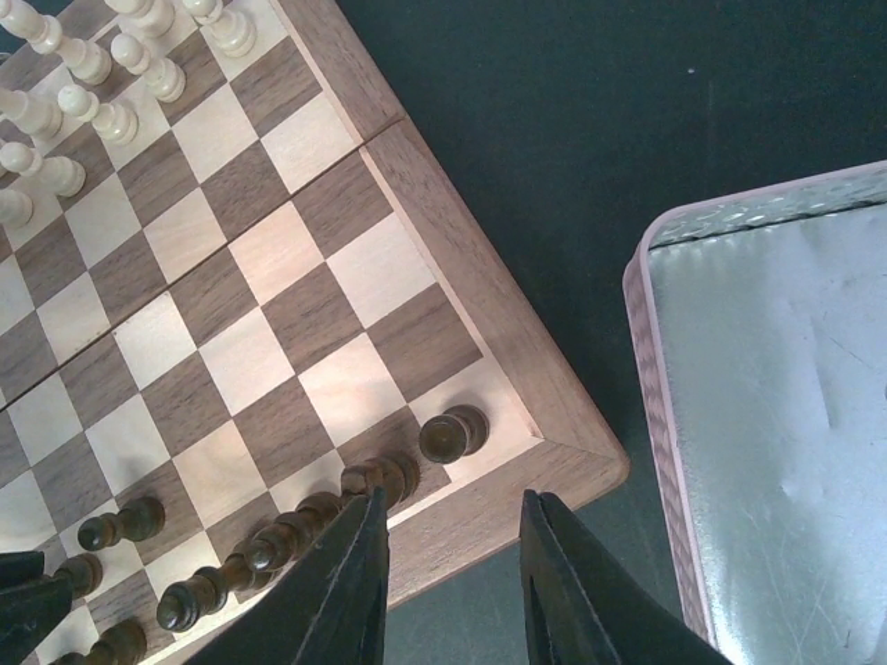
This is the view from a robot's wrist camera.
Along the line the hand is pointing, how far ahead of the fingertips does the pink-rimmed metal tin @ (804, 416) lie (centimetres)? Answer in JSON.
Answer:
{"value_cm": 7.5}
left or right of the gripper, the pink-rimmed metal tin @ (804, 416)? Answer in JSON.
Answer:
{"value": "right"}
